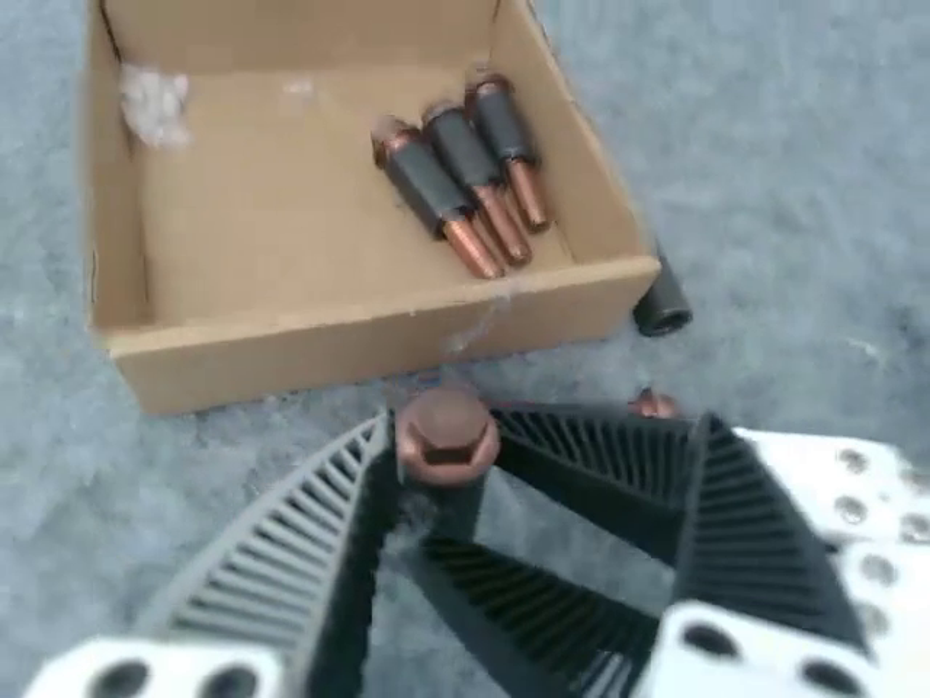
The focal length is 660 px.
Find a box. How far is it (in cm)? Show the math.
Position in the image: (362, 342)
Edge pixels: (85, 208), (625, 190)
Size in pixels = √((625 − 85)² + (208 − 190)²) = 540 px
Real size ≈ 15.1 cm
Distance from the camera = focal length × real size ÷ size in pixels = 660 × 15.1 ÷ 540 = 18.5 cm
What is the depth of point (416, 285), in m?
0.216
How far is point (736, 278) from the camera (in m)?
0.237
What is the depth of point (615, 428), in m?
0.137
